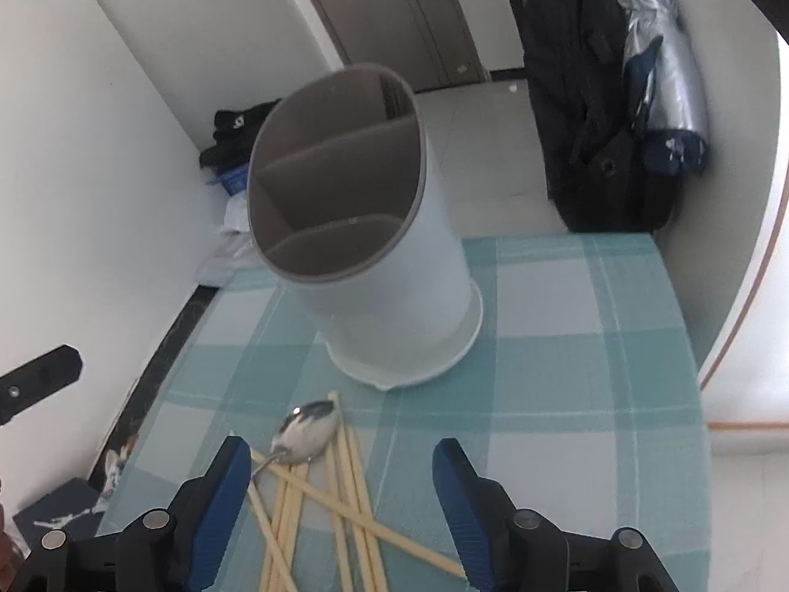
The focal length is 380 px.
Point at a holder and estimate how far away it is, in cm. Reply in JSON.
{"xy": [364, 242], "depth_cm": 17.6}
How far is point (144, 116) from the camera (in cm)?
94.2
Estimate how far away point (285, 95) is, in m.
1.61
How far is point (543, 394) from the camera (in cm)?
19.8
